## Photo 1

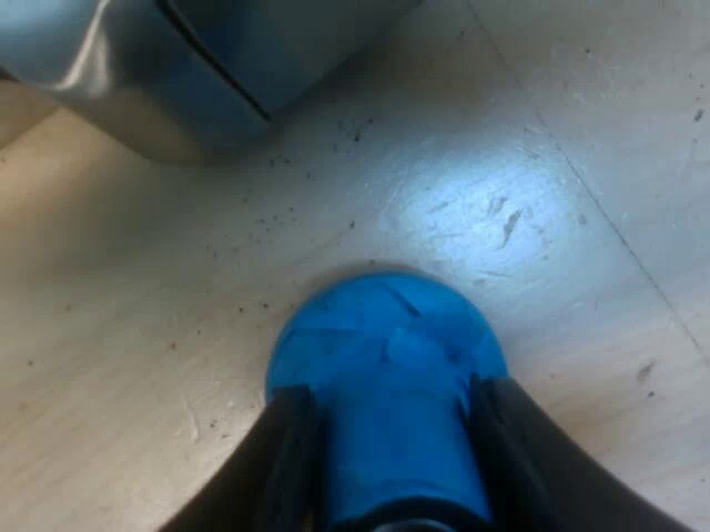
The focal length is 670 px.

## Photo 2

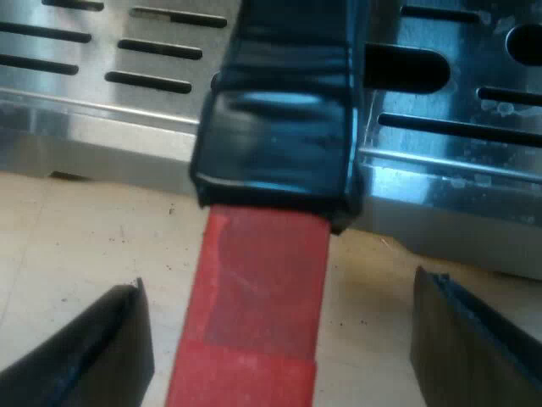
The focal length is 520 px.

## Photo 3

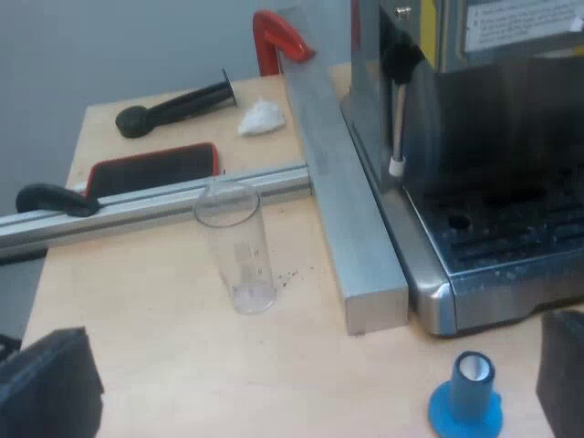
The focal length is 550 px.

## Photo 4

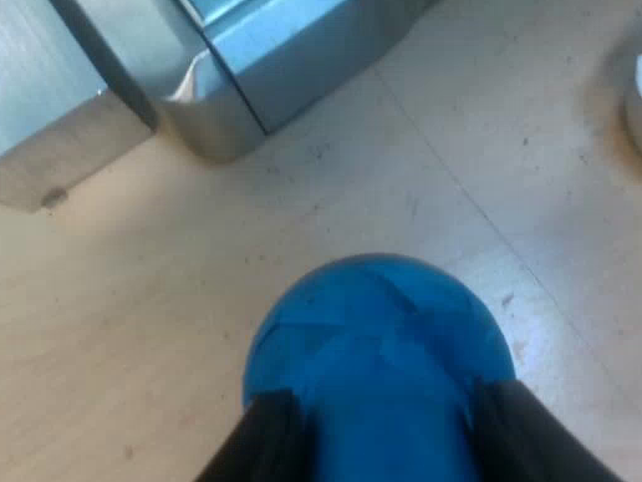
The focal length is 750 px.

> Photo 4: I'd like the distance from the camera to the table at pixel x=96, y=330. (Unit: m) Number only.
0.259
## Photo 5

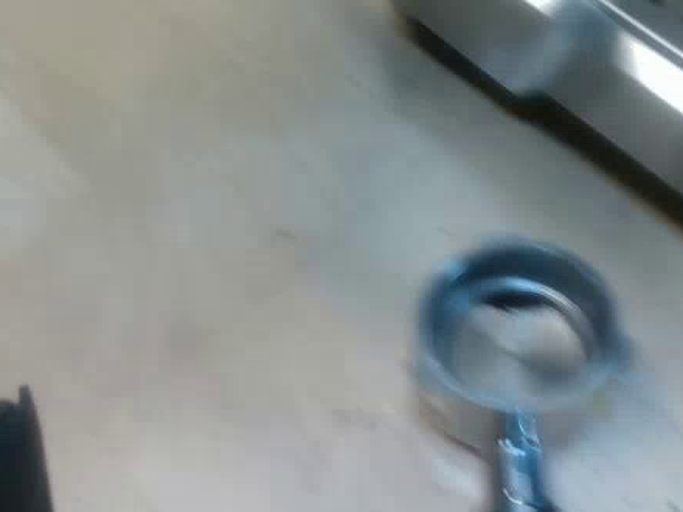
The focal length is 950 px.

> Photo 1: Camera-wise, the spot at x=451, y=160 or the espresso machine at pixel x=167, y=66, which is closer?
espresso machine at pixel x=167, y=66
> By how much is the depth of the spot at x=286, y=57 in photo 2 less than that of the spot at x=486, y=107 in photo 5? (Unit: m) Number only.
0.271
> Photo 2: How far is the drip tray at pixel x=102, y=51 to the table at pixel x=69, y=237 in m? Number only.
0.091
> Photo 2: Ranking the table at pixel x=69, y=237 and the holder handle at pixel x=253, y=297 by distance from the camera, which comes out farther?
table
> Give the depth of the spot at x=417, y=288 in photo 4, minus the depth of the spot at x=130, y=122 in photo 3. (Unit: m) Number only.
-0.568
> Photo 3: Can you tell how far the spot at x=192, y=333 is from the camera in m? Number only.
0.477
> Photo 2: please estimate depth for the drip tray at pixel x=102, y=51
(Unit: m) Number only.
0.213
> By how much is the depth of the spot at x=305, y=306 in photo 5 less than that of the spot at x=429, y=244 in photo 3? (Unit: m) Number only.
0.128
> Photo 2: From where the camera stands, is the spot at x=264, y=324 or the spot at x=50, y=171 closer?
spot at x=264, y=324
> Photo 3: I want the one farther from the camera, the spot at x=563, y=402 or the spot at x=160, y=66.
spot at x=160, y=66
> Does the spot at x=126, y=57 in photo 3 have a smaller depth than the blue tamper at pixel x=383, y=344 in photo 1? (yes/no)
No
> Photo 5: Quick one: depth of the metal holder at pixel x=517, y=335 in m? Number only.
0.308
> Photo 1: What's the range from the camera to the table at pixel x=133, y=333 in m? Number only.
0.142
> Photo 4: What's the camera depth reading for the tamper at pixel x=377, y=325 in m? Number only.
0.119
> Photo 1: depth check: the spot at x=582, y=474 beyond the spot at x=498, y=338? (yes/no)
No
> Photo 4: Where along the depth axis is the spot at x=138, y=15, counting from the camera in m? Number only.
0.216
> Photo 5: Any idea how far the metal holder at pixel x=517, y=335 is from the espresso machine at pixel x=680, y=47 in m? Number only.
0.105
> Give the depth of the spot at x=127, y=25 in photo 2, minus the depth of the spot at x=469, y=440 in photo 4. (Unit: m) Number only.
0.117
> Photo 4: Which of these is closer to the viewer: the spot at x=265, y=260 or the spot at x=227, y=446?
spot at x=227, y=446
